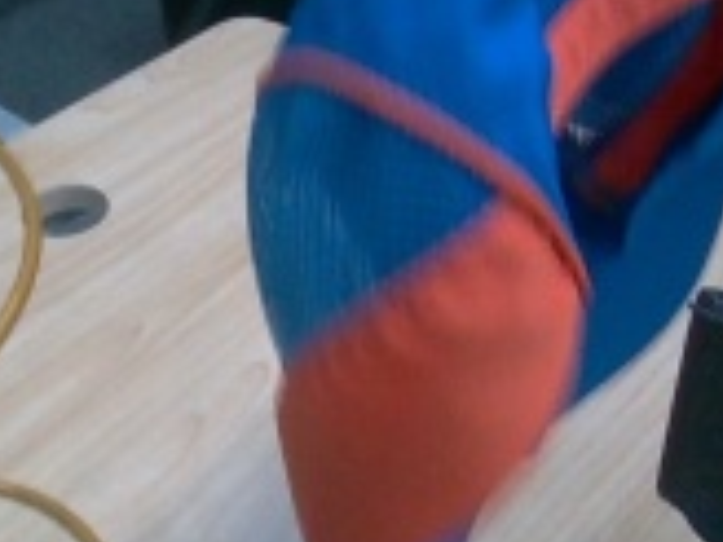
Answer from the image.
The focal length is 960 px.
The distance between the lens and the point at (x=160, y=156) is 0.57 m.
From the viewpoint of this photo, the point at (x=59, y=191) is 0.54 m away.
The depth of the point at (x=716, y=416) is 0.10 m.
In this image, the depth of the point at (x=156, y=37) is roughly 1.95 m.
The point at (x=518, y=535) sits 0.38 m from the camera.
